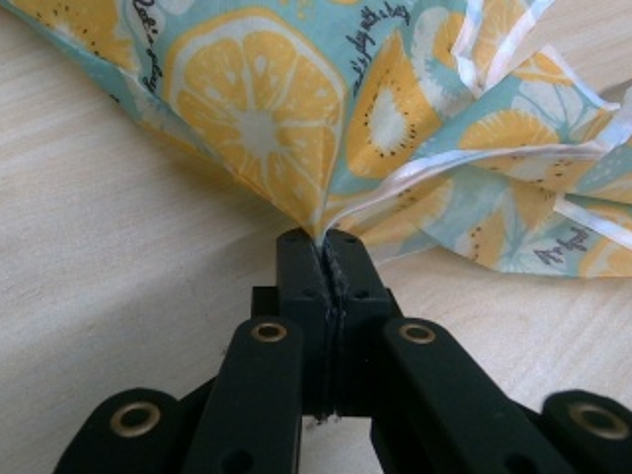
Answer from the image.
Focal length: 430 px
Which of the spot at (151, 56) or the spot at (484, 214) is the shorter distance from the camera? Answer in a sentence. Answer: The spot at (151, 56) is closest.
How distant is the spot at (563, 218) from the spot at (151, 56)? In cm, please. Tell me briefly. Answer: Straight line: 13.0 cm.
What is the depth value of the spot at (352, 453)? In cm, please. Answer in a sentence. Answer: That's 12.1 cm.
please estimate depth for the spot at (563, 218)
In cm, please. Tell me briefly. Answer: 14.3 cm.
Which is farther from the spot the photo was taken from, the spot at (437, 285) or the spot at (105, 36)? Answer in a sentence. Answer: It would be the spot at (437, 285).
Could you estimate how far the spot at (512, 384) is from the camera? In cm, please. Tell me briefly. Answer: Roughly 14.1 cm.
What distance is there between the spot at (437, 285) and the spot at (484, 214)? In cm, please. Tell me briefly. Answer: Best guess: 2.7 cm.
